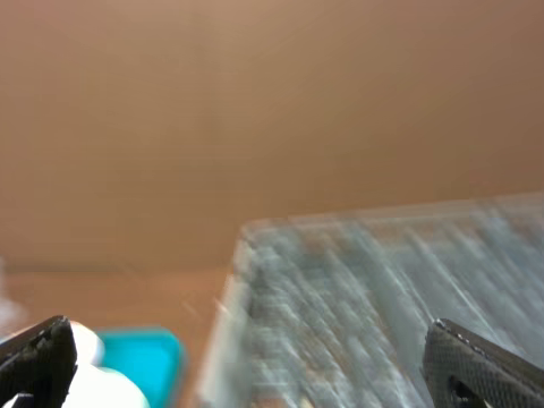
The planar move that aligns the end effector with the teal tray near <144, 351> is 137 millimetres to the left and 302 millimetres down.
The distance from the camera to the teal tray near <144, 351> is 475 millimetres.
